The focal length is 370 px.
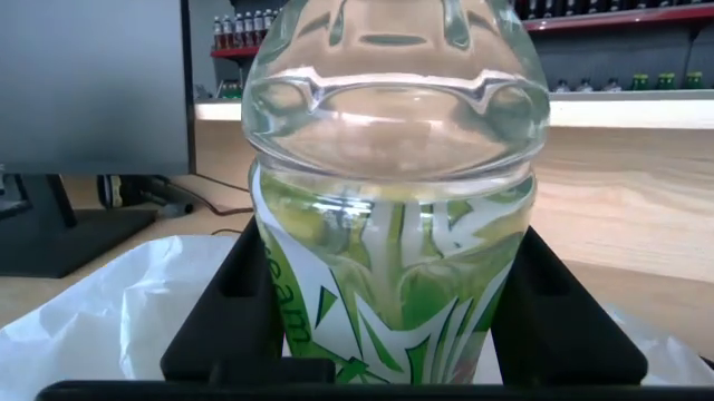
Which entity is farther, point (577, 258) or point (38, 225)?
point (38, 225)

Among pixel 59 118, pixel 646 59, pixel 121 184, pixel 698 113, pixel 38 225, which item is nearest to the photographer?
pixel 698 113

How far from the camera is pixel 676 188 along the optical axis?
35.3 cm

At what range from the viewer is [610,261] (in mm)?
396

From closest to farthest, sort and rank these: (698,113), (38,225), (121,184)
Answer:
(698,113) → (38,225) → (121,184)

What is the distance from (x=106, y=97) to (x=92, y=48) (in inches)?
2.29

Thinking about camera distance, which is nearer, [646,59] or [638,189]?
[638,189]

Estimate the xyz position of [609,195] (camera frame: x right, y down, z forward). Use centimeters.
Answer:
(27.0, -0.6, 37.9)

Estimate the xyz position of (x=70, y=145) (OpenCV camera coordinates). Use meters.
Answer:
(-0.352, -0.069, 0.446)

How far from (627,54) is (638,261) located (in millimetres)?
1732

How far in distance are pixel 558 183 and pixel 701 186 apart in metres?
0.121

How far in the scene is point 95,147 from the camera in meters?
0.439

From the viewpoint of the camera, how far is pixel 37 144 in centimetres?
45.6

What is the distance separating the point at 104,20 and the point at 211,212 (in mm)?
295

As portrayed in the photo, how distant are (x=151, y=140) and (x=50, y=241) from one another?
238 millimetres

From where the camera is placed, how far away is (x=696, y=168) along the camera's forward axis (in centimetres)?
34.2

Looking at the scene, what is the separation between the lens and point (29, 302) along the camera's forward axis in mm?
385

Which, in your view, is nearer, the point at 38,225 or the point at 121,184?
the point at 38,225

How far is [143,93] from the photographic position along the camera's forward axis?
0.413 m

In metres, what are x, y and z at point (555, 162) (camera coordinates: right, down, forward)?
(0.219, -0.043, 0.393)

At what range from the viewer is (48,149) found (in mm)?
454

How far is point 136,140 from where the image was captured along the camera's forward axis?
42.5cm

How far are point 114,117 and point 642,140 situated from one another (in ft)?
1.885
